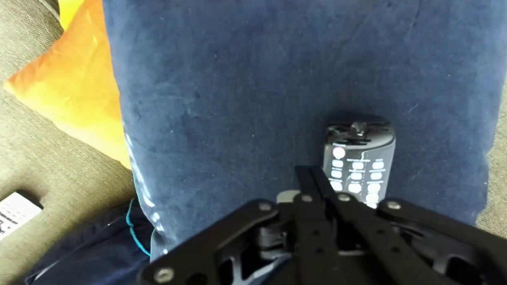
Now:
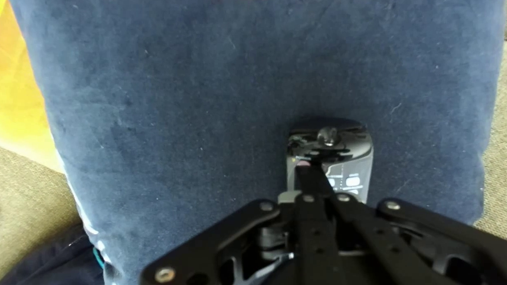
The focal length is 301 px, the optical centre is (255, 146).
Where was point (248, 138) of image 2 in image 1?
[291, 128]
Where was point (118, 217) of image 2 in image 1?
[177, 191]
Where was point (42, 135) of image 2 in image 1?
[103, 123]
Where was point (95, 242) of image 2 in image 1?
[150, 214]
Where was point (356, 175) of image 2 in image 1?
[381, 160]
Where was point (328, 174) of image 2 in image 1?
[358, 158]
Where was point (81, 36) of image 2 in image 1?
[164, 42]
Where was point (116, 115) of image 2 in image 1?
[186, 105]
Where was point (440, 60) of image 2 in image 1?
[452, 69]
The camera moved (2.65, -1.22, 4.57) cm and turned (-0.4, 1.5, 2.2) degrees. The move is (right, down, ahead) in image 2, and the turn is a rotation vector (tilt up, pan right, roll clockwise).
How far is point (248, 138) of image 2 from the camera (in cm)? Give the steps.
Match in image 1: (291, 128)
Lens distortion: small
Corrected for the turn = (291, 128) rotated by (0.4, -1.5, -2.2) degrees = (282, 125)
Shift in x = 282 - 248 = 34 px
Pixels from centre = 282 - 255 = 27 px
Depth = (focal length × move right - pixels from centre × move ahead) / shift = (301 × 2.65 - 27 × 4.57) / 34 = (797.65 - 123.39) / 34 = 674.26 / 34 = 19.8 cm
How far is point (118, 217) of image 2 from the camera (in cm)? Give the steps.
Match in image 1: (177, 191)
Lens distortion: small
Corrected for the turn = (177, 191) rotated by (0.4, -1.5, -2.2) degrees = (170, 192)
Shift in x = 170 - 118 = 52 px
Pixels from centre = 170 - 255 = -85 px
Depth = (focal length × move right - pixels from centre × move ahead) / shift = (301 × 2.65 - (-85) × 4.57) / 52 = (797.65 - (-388.45)) / 52 = 1186.1 / 52 = 22.8 cm
